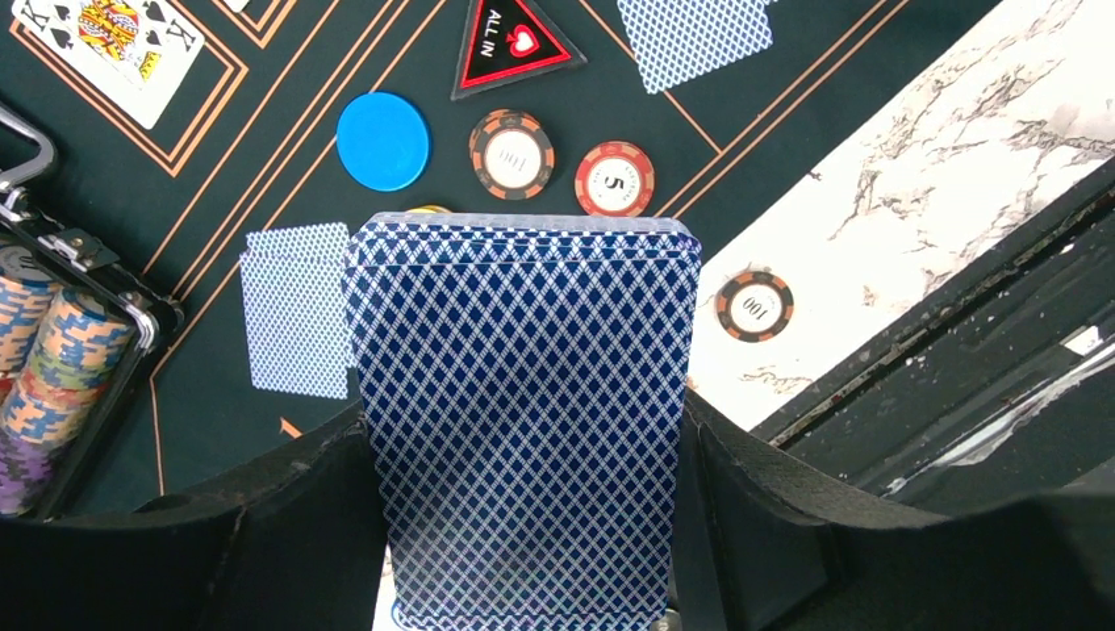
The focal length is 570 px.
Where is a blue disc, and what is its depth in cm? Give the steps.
Pixel: (381, 125)
Endpoints: (383, 92), (383, 191)
Size in the image = 191 − 92 = 99 px
Actual size ≈ 5.0 cm
Distance from the camera = focal length × actual size ÷ size in the image = 570 × 5.0 ÷ 99 = 28.8 cm
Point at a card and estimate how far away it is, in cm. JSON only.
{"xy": [129, 42], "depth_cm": 29.9}
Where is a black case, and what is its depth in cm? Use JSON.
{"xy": [71, 253], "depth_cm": 30.1}
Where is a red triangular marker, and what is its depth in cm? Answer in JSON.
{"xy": [517, 46], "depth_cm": 27.7}
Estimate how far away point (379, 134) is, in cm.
29.7
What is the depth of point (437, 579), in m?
0.128
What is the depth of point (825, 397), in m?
0.331
